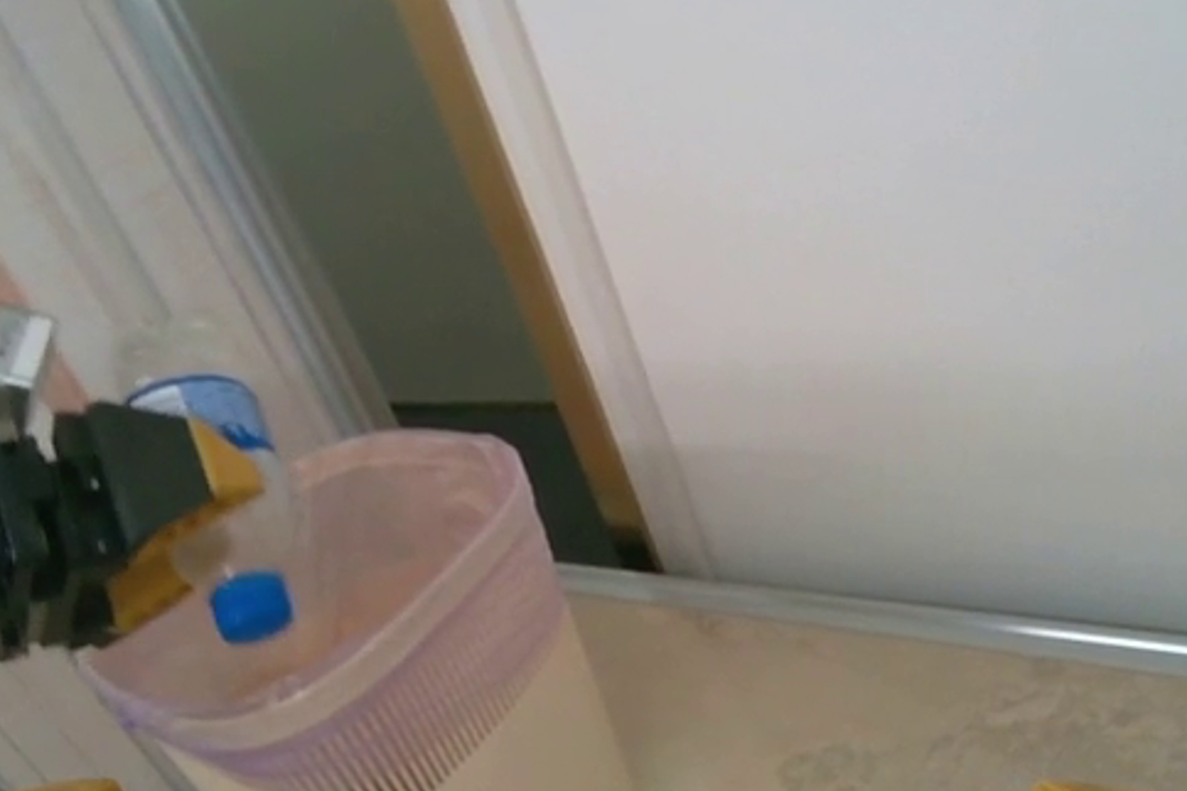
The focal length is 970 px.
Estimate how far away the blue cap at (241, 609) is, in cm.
36.8
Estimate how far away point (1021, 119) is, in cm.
58.6
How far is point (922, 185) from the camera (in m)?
0.643
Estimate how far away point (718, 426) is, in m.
0.883
